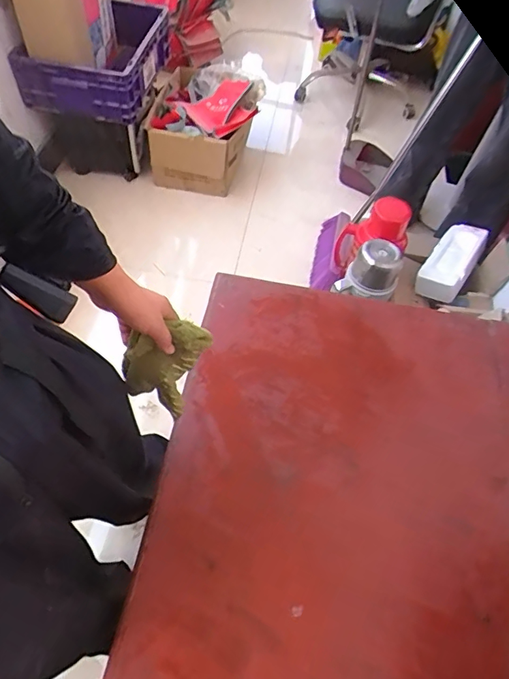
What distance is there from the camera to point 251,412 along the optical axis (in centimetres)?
77.3

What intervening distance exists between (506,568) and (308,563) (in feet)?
0.891

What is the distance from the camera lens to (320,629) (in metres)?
0.609

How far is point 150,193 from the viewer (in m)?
1.826

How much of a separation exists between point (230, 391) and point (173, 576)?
28.7 cm

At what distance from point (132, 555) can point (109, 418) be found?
76.8 centimetres

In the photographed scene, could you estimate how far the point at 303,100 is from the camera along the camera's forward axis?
2.058 meters

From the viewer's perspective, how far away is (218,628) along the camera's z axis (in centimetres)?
59.5

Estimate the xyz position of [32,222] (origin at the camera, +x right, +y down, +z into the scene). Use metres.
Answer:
(-0.188, -0.099, 0.400)

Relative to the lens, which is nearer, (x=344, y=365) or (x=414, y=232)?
(x=344, y=365)

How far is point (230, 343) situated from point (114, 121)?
3.893ft

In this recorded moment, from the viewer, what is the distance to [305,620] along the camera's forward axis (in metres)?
0.614

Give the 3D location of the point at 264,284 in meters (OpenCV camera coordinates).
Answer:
(0.020, -0.108, 0.935)

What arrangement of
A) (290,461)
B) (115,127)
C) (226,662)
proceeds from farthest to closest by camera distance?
(115,127), (290,461), (226,662)

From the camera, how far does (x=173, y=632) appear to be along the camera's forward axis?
0.586 m

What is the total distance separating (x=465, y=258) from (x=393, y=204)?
289mm

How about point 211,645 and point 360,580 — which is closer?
point 211,645

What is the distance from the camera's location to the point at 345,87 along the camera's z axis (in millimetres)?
2253

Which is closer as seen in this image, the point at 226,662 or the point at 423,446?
the point at 226,662

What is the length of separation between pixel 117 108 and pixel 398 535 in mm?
1550

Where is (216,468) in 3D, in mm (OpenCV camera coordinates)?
(-58, 197, 720)

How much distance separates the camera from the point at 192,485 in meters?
0.705

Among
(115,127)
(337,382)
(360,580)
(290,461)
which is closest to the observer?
(360,580)
